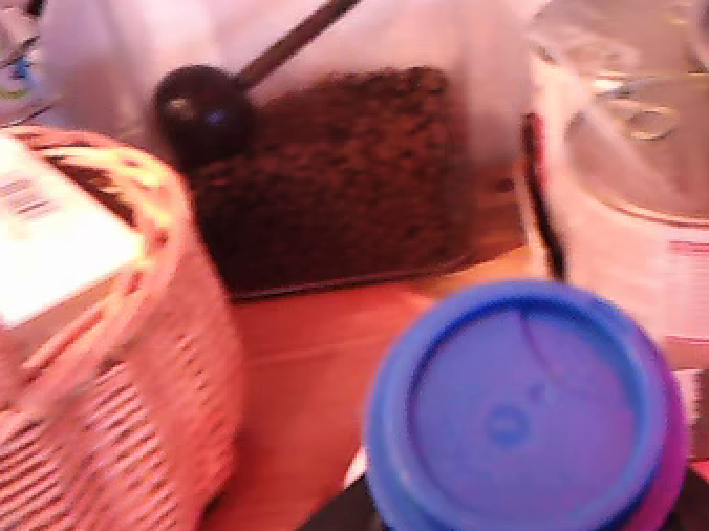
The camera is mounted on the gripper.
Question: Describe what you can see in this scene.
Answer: A woven basket holding something with a barcode stands on the left, and a metal can is on the right. Behind them is a clear container partly filled with dark granules, with a round, dark-ended utensil by it. A round object with a raised rim is close to the camera at the bottom, and the whole picture has a reddish tint.

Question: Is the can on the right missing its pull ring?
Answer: No, the can on the right has a pull ring on its lid.

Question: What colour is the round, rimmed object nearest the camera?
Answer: Mostly blue

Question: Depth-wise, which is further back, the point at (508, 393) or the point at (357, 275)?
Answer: point at (357, 275)

